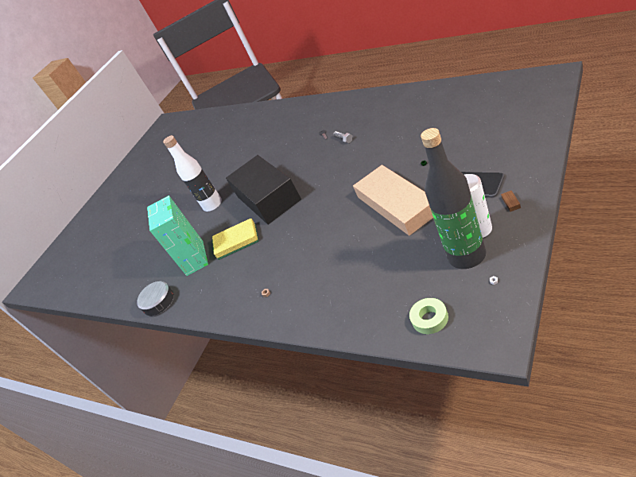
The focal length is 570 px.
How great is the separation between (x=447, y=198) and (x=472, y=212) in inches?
2.91

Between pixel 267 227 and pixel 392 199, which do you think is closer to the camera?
pixel 392 199

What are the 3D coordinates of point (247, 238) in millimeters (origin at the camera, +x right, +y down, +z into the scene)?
(-172, 1, 1387)

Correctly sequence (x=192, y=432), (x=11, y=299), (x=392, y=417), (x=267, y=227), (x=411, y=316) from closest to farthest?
(x=192, y=432) < (x=411, y=316) < (x=267, y=227) < (x=11, y=299) < (x=392, y=417)

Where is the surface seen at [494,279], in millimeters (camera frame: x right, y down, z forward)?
(329, 76, 1054)

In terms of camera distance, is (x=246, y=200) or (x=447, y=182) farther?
(x=246, y=200)

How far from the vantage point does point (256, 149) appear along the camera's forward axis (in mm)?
1714

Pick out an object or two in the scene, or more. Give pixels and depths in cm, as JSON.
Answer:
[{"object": "bottle", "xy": [451, 206], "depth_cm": 98.8}, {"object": "sponge", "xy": [234, 238], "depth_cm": 140.4}]

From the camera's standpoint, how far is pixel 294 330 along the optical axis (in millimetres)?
1156

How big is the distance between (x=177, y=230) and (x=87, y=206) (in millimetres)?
703

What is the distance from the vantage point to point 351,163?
1481 mm

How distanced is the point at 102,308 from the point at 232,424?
0.84 m

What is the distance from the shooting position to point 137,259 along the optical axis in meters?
1.55

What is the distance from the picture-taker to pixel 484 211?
1094 mm

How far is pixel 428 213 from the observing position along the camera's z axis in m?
1.22

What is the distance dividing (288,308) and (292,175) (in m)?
0.47

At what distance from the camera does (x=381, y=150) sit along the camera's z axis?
57.87 inches

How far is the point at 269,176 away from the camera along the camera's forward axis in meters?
1.45
